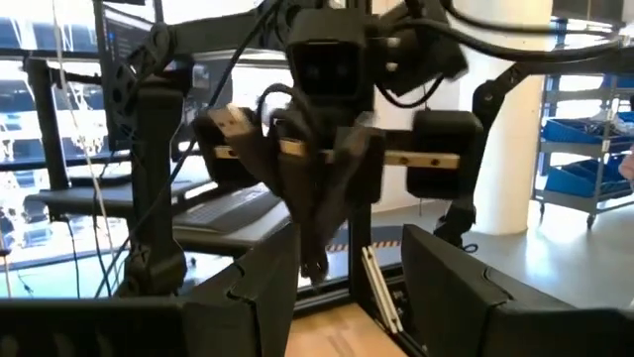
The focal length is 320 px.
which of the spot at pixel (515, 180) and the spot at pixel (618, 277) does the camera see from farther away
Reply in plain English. In this photo, of the spot at pixel (515, 180) and the spot at pixel (618, 277), the more distant one is the spot at pixel (515, 180).
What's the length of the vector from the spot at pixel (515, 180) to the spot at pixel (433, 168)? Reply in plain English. Taking depth into account, the spot at pixel (515, 180) and the spot at pixel (433, 168) are 323.4 cm apart.
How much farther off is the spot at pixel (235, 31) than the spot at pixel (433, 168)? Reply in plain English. From the viewpoint, the spot at pixel (235, 31) is farther than the spot at pixel (433, 168) by approximately 11.1 cm.
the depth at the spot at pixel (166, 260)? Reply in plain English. The camera sees the spot at pixel (166, 260) at a depth of 47.5 cm.
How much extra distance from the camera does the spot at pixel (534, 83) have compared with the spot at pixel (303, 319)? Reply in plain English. Along the optical axis, the spot at pixel (534, 83) is offset behind the spot at pixel (303, 319) by 219.3 cm.
